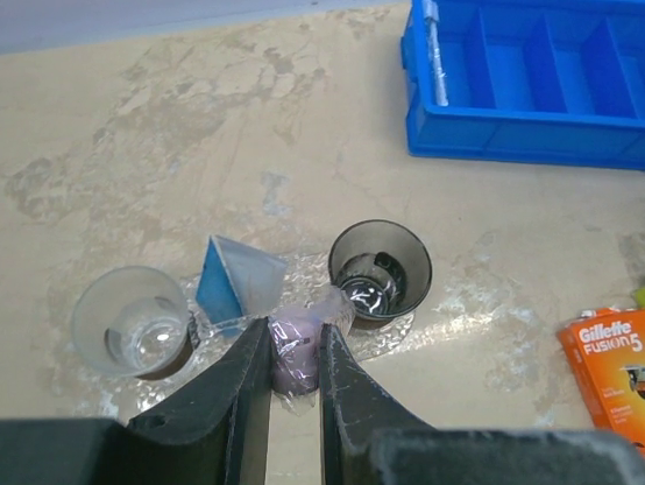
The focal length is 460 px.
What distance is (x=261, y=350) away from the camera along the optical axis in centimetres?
11.3

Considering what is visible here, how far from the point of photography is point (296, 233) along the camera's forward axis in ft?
1.598

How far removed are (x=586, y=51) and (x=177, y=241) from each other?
1.904 feet

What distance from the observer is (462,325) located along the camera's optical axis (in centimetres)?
46.1

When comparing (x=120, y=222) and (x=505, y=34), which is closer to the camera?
(x=120, y=222)

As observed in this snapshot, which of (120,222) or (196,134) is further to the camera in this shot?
(196,134)

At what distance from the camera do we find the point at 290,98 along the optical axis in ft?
1.832

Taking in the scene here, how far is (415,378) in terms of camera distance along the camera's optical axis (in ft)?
1.429

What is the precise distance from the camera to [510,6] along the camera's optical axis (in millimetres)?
558

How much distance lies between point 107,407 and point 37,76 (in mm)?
404

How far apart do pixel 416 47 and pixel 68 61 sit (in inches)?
16.51

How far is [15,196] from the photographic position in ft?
1.572

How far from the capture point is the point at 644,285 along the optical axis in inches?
19.43

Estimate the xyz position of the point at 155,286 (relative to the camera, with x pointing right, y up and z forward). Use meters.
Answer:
(-0.133, -0.035, 0.359)

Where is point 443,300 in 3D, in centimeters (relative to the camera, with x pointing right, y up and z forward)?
(12.5, -6.0, 47.0)

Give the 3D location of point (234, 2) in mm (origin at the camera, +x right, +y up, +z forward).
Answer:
(-118, 320, 611)

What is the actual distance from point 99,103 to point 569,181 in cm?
56.7

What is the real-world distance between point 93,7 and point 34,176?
0.238 metres

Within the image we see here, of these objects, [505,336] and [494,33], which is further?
[494,33]

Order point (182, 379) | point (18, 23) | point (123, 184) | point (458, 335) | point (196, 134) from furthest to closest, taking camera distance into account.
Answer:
point (18, 23) → point (196, 134) → point (123, 184) → point (458, 335) → point (182, 379)

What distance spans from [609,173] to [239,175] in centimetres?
44.5

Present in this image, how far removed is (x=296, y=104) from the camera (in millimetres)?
556

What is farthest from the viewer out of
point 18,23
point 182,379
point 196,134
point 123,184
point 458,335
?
point 18,23
